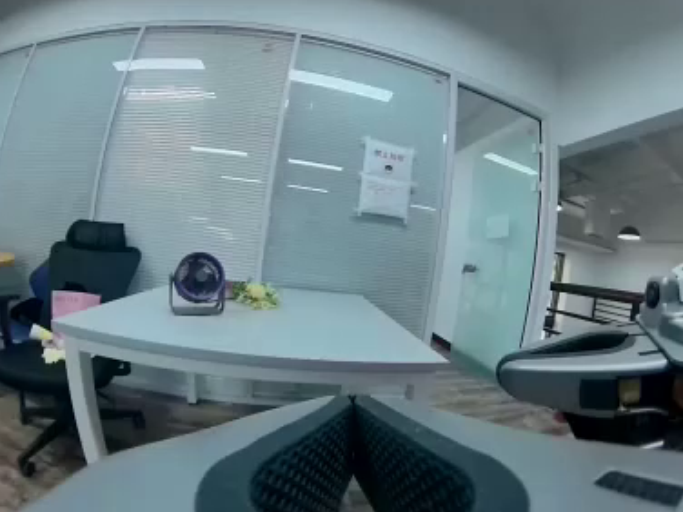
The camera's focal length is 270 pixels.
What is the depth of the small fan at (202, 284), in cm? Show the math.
Real size ≈ 17.3 cm
Edges: (169, 284), (226, 284)
Size in the image = 226 - 169 = 57 px
Distance from the camera = focal length × real size / size in the image = 270 × 17.3 / 57 = 81.9 cm
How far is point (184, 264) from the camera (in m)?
0.771
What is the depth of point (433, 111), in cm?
174.2
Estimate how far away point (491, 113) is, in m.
1.976
